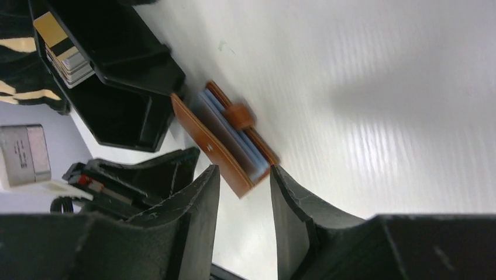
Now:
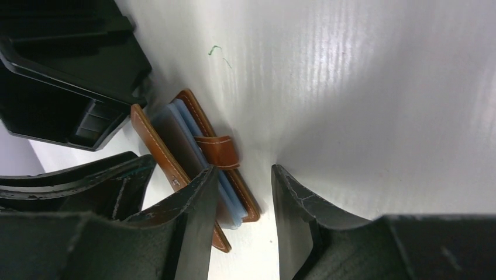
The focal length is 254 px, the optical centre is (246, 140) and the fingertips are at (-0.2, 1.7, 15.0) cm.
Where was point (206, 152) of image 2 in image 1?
[229, 120]
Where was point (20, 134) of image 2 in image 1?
[104, 144]
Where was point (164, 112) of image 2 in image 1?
[198, 102]
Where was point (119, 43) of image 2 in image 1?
[161, 63]
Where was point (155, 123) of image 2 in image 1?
[192, 109]
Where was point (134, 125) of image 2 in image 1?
[177, 116]
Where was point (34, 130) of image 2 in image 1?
[112, 141]
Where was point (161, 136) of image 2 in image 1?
[197, 116]
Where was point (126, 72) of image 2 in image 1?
[168, 78]
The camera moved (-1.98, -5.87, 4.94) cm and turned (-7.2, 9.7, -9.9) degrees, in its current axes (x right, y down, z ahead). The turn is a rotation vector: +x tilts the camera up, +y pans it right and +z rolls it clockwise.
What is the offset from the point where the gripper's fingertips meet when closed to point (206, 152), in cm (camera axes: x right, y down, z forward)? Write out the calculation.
In image 1: (229, 120)
Lens distortion: small
Without the rotation = (229, 120) rotated by (7.2, -9.7, 9.9) degrees = (191, 80)
Parallax in y = 80 − 152 = -72 px
Pixels from centre = 80 − 140 = -60 px
Depth = (focal length × move down − pixels from centre × move ahead) / parallax = (254 × (-5.87) − (-60) × 4.94) / (-72) = (-1490.98 − (-296.4)) / (-72) = -1194.58 / (-72) = 16.6 cm
Right of the camera = (x − centre x) × depth / focal length = (206 − 246) × 16.6 / 254 = -2.6 cm
Down from the camera = (y − centre y) × depth / focal length = (152 − 140) × 16.6 / 254 = 0.8 cm
From the fingertips = (right, down, depth) − fingertips = (-2.6, 0.8, 16.6) − (-0.2, 1.7, 15.0) = (-2.4, -0.9, 1.6) cm
Between the fingers? no
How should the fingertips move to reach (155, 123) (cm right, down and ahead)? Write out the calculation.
In image 1: (192, 109)
Lens distortion: small
Without the rotation = (192, 109) rotated by (7.2, -9.7, 9.9) degrees = (153, 60)
Parallax in y = 60 − 123 = -63 px
Pixels from centre = 60 − 140 = -80 px
Depth = (focal length × move down − pixels from centre × move ahead) / parallax = (254 × (-5.87) − (-80) × 4.94) / (-63) = (-1490.98 − (-395.2)) / (-63) = -1095.78 / (-63) = 17.4 cm
Right of the camera = (x − centre x) × depth / focal length = (155 − 246) × 17.4 / 254 = -6.2 cm
Down from the camera = (y − centre y) × depth / focal length = (123 − 140) × 17.4 / 254 = -1.2 cm
From the fingertips = (right, down, depth) − fingertips = (-6.2, -1.2, 17.4) − (-0.2, 1.7, 15.0) = (-6.0, -2.9, 2.4) cm
Between the fingers? no
